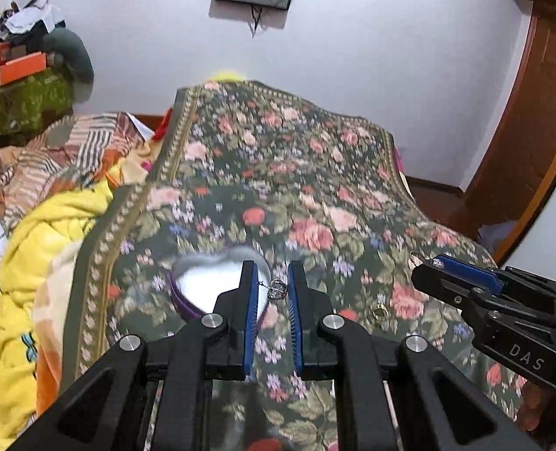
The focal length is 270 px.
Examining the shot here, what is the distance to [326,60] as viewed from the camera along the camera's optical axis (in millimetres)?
1308

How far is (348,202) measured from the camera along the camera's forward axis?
466 millimetres

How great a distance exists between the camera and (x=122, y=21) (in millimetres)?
964

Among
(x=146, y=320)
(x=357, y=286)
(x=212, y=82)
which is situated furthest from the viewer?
(x=212, y=82)

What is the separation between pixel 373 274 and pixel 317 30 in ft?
4.637

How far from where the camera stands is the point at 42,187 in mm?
490

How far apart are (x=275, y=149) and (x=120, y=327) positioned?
54.7 cm

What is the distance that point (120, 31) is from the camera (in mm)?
1003

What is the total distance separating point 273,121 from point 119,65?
113.8 centimetres

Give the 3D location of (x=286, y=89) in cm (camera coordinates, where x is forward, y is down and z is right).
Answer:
(140.8, -78.0, 5.4)

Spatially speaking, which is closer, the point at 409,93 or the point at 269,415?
the point at 269,415

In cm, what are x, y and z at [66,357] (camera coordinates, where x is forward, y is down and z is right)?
(19.2, 14.6, -21.9)

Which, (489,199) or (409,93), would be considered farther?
(489,199)

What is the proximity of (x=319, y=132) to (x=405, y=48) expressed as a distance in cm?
115.9

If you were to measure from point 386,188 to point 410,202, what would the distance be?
0.289ft

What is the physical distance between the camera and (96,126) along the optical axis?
30.64 inches

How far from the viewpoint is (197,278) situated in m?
0.251

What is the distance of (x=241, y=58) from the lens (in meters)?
1.252

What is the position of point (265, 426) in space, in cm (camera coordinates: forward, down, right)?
(17.0, 16.1, -0.9)

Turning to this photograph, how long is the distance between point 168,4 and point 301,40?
0.765 metres

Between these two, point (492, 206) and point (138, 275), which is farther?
point (492, 206)

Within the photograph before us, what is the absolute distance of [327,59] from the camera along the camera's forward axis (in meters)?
1.302

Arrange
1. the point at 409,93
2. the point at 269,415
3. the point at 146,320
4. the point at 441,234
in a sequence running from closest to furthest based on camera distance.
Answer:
1. the point at 269,415
2. the point at 146,320
3. the point at 441,234
4. the point at 409,93
